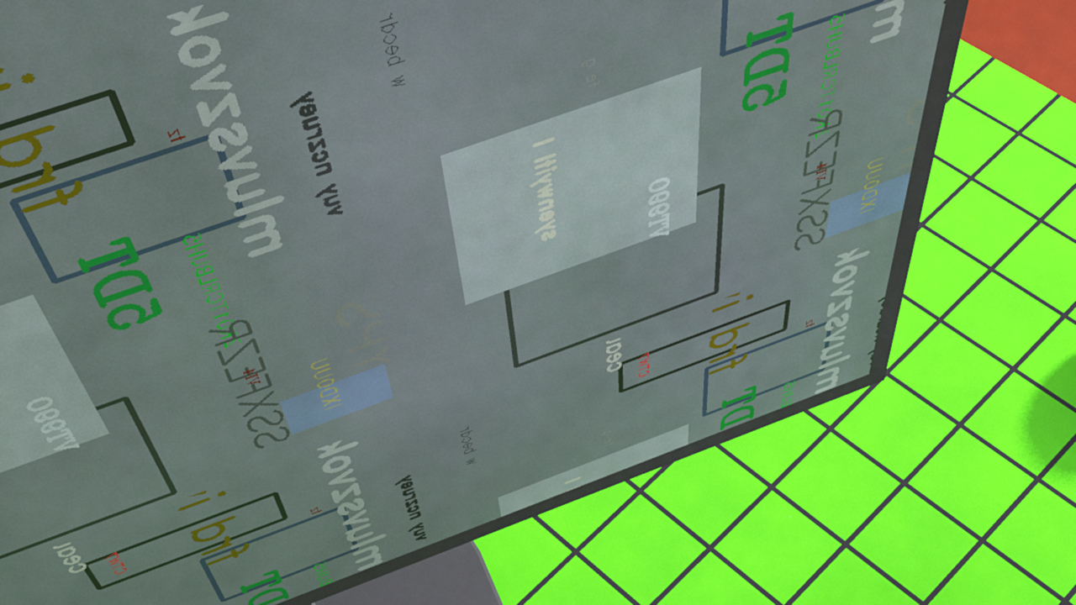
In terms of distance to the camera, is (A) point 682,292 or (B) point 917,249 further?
(B) point 917,249

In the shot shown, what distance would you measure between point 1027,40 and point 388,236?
1933 mm

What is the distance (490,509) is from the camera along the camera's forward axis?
0.596 metres

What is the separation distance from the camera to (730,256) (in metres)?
0.526

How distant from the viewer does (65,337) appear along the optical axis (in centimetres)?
42.8

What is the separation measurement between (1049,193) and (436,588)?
1.385 feet

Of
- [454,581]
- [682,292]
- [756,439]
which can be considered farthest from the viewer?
[756,439]

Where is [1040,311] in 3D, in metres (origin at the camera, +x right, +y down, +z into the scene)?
(0.274, 0.005, 0.831)

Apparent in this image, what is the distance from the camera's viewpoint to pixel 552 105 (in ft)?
1.420

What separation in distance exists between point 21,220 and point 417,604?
0.396 m

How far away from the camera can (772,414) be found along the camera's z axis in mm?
628

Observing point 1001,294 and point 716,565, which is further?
point 1001,294

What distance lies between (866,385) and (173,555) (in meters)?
0.291

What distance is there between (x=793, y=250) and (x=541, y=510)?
0.155 m

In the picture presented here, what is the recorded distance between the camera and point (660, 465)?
62.4 cm

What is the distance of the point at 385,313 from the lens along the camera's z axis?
0.476 m

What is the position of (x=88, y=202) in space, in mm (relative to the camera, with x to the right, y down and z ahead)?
(-116, -26, 393)

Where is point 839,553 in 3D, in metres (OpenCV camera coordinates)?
(0.149, 0.124, 0.753)

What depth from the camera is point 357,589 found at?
0.747 m

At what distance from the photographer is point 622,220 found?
1.597 ft

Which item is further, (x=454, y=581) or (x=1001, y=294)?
(x=1001, y=294)

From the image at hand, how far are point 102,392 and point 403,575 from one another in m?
0.322

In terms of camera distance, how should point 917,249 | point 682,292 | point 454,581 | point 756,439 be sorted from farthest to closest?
point 917,249, point 756,439, point 454,581, point 682,292
